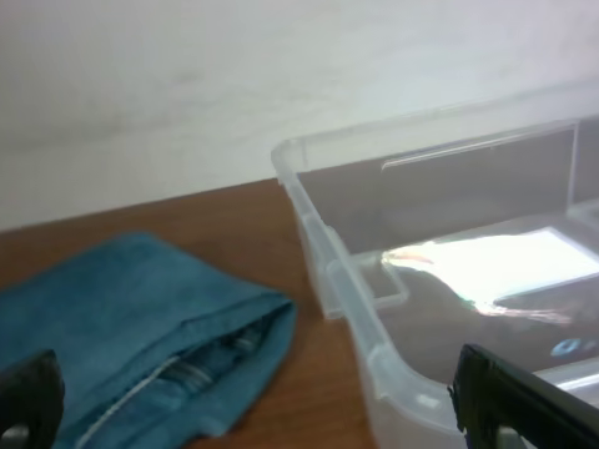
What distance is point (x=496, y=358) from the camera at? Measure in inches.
Approx. 3.4 in

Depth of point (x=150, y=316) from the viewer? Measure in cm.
Approx. 28.9 cm

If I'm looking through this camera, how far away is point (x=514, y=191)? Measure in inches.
Approx. 16.6 in

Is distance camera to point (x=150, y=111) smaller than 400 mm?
No

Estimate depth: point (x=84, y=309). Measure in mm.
Approx. 308 mm

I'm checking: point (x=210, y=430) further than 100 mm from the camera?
Yes

